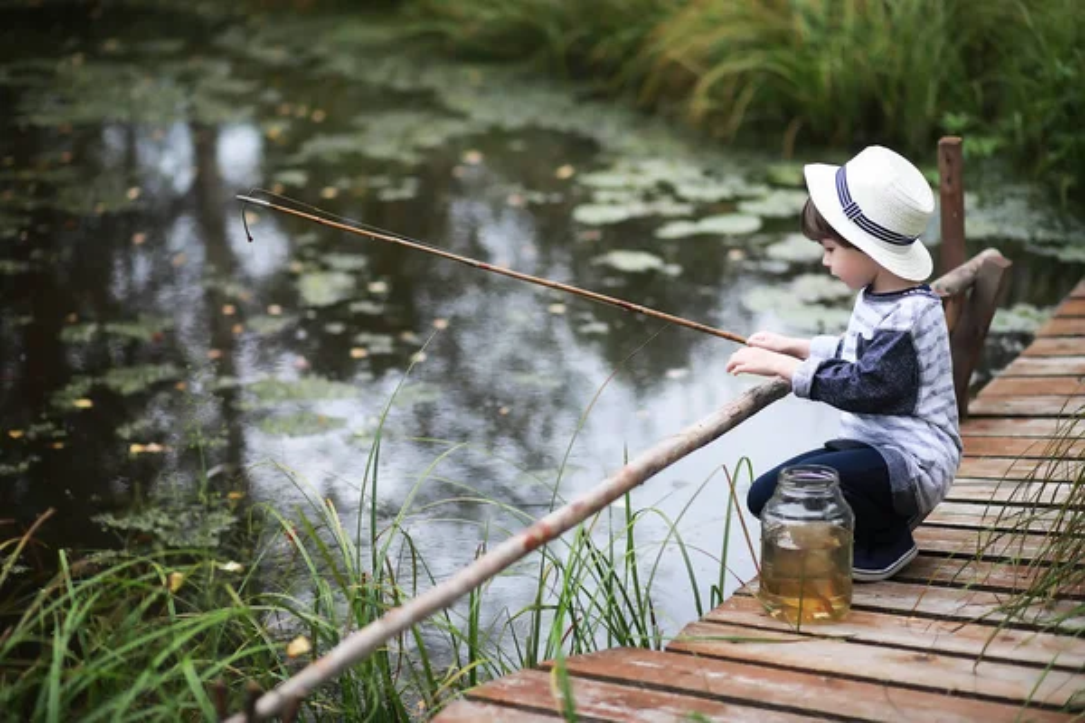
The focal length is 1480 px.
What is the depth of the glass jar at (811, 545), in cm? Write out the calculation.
Edge pixels: (807, 465), (804, 624)
True span ≈ 32.6 cm
Apparent span = sqrt((807 - 804)^2 + (624 - 465)^2) = 159 px
Depth = focal length * true span / apparent span = 1480 * 32.6 / 159 = 303.4 cm
